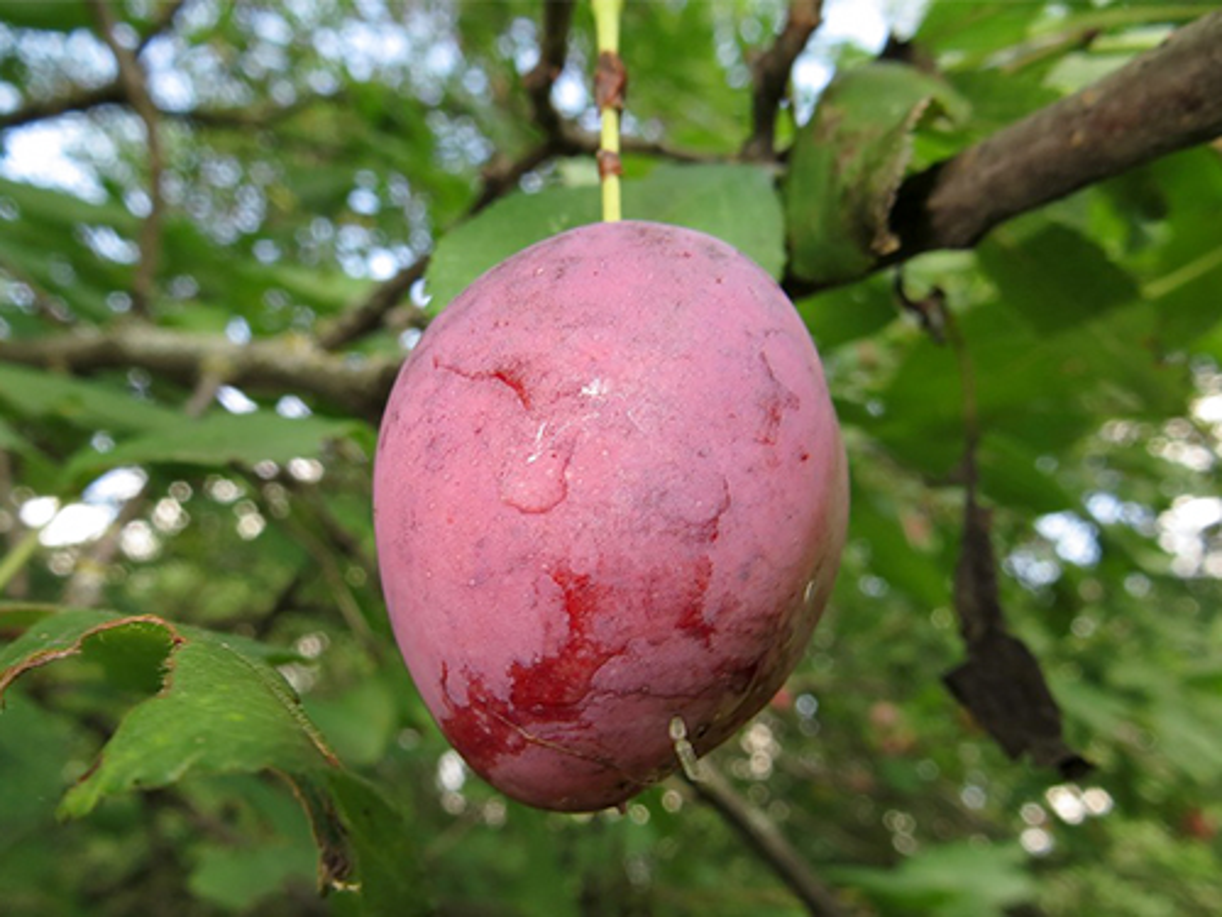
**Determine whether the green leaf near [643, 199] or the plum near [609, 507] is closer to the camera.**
the plum

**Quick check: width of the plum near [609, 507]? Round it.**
4 cm

